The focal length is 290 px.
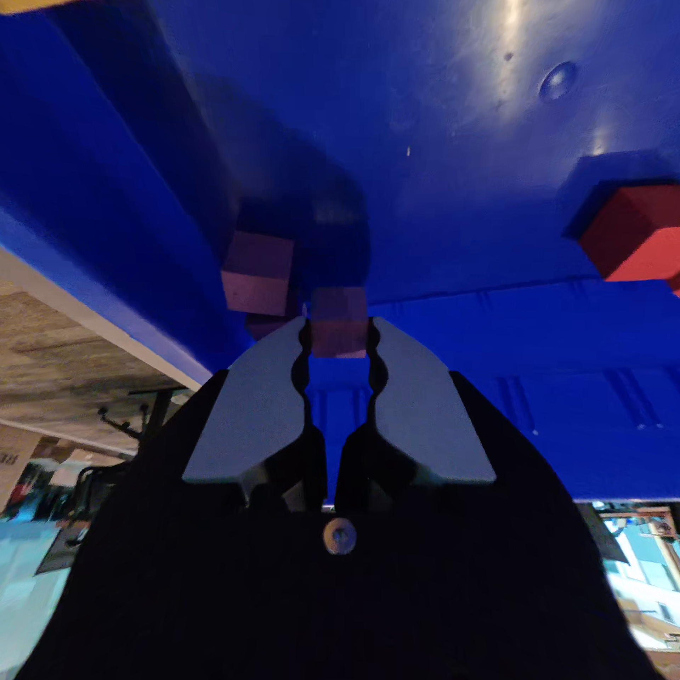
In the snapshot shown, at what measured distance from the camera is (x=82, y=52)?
3.03 inches

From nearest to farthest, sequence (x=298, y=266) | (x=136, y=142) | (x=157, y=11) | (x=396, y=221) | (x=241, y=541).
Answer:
(x=241, y=541) → (x=157, y=11) → (x=136, y=142) → (x=396, y=221) → (x=298, y=266)

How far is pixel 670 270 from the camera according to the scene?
0.111 meters

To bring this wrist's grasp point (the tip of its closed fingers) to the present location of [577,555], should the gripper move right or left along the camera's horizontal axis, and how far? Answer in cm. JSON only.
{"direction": "right", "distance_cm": 4.3}

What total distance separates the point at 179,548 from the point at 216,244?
11.8cm

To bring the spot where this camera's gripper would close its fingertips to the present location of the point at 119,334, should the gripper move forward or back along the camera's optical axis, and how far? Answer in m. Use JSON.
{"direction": "forward", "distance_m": 0.047}

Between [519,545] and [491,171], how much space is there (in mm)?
115

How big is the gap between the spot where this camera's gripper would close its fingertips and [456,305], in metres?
0.067

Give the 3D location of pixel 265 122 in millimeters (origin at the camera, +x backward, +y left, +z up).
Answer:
(-91, 24, 70)

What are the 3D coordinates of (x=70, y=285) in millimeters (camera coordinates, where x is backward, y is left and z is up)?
(-83, 78, 16)

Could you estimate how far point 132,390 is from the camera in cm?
203.5

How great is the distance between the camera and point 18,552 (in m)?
2.648

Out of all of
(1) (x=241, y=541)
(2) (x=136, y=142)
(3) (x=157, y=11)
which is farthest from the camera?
(2) (x=136, y=142)

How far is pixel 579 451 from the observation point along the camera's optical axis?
118 mm

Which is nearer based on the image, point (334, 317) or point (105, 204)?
point (105, 204)

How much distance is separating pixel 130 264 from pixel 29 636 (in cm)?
439.3

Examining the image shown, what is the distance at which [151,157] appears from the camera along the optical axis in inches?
3.89

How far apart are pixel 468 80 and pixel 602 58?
0.036 metres

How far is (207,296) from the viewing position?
0.130 meters

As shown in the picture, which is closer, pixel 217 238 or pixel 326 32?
pixel 326 32

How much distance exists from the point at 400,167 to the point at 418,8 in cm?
3.8

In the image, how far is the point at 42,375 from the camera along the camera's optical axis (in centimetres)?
182.9

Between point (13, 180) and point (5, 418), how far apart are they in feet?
12.557

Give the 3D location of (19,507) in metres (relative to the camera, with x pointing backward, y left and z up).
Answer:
(-2.994, 3.366, -1.756)

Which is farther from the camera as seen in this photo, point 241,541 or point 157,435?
point 157,435

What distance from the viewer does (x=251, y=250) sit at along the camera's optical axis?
11.9 centimetres

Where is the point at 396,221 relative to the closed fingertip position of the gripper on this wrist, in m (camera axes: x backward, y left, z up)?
(0.023, -0.024, 0.042)
